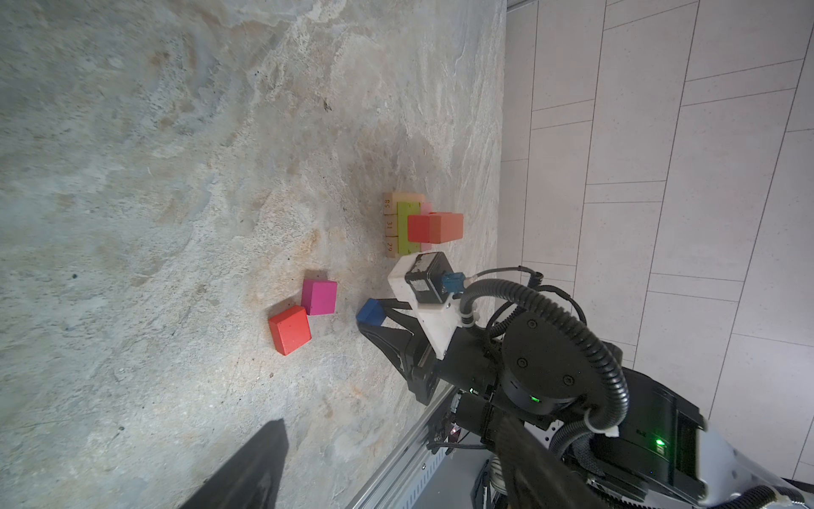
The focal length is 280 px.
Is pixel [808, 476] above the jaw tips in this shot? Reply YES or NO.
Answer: NO.
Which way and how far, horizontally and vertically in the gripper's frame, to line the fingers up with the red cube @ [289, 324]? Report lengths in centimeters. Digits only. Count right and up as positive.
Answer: [-8.7, -6.2]
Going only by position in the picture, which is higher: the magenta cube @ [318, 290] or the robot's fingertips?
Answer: The magenta cube @ [318, 290].
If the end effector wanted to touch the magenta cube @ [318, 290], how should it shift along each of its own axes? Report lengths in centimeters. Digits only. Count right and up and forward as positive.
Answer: [-6.7, -4.8, 17.1]
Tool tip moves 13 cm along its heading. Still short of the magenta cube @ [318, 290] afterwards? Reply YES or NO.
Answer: YES.
